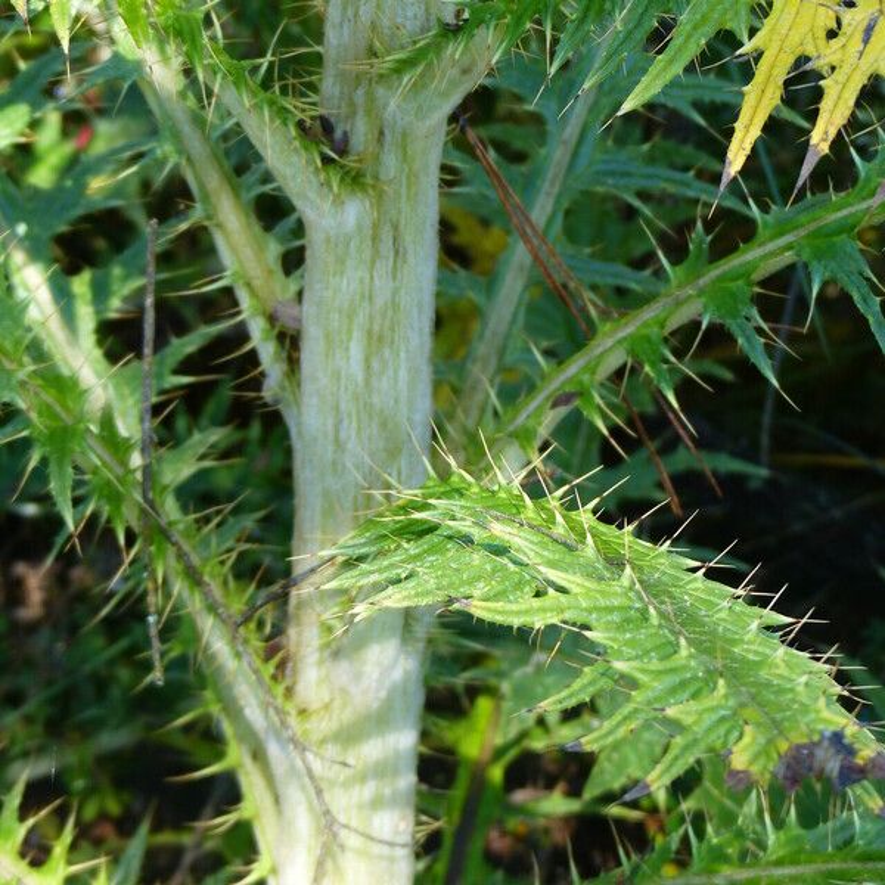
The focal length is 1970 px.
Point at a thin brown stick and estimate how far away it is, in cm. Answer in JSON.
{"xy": [146, 440], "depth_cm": 46.0}
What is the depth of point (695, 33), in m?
0.345
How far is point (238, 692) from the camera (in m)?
0.471
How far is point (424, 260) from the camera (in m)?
0.444
